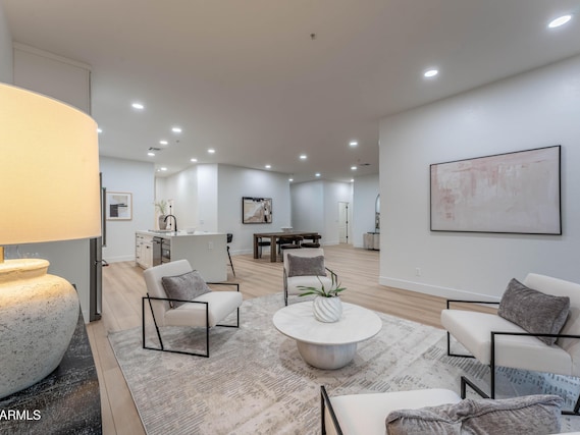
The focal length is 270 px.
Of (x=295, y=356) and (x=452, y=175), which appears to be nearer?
(x=295, y=356)

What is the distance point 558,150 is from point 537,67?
1046 mm

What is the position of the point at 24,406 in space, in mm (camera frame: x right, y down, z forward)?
(-708, 507, 734)

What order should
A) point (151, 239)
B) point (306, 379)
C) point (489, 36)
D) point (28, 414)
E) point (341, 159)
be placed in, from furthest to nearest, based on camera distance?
point (341, 159) > point (151, 239) > point (489, 36) > point (306, 379) > point (28, 414)

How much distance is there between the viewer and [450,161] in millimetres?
3987

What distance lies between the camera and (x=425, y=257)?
4271 mm

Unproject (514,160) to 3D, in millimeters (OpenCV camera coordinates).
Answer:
(2866, -728, 3415)

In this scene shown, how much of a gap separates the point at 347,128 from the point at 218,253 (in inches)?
139

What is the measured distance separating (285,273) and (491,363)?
101 inches

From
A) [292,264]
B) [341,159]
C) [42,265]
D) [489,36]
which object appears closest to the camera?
[42,265]

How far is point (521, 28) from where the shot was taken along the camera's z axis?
2.54 metres

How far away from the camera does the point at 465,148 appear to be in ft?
12.7

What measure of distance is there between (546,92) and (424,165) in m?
1.58

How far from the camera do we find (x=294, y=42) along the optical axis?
275cm

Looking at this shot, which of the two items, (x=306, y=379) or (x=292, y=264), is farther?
(x=292, y=264)

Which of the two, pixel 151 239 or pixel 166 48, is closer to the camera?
pixel 166 48

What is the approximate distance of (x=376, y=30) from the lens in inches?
101

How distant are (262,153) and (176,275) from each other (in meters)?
5.09

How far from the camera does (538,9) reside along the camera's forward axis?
91.0 inches

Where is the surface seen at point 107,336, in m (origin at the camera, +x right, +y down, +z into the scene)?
(-1.97, 1.29, 2.95)

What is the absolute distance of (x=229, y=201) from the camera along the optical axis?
8.80 metres

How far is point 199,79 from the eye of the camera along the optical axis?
11.5 feet

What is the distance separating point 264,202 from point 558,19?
315 inches
